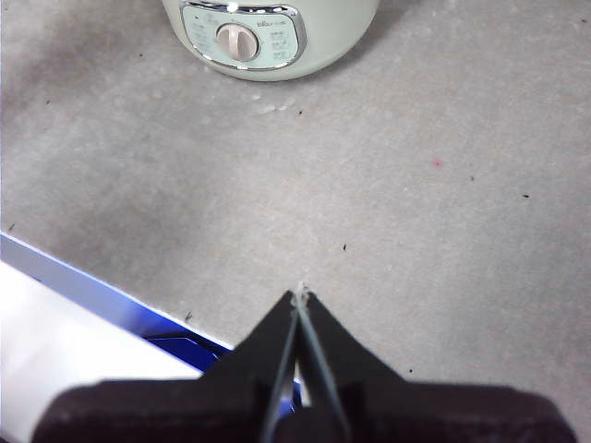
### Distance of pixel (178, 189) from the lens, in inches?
Around 17 in.

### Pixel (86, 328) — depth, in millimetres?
Around 398 mm.

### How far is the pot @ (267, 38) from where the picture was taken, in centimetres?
Around 39 cm.

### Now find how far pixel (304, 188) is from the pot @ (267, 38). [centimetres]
Around 15 cm.

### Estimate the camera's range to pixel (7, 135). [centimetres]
Around 48 cm.

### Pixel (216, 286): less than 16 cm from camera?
Nope.

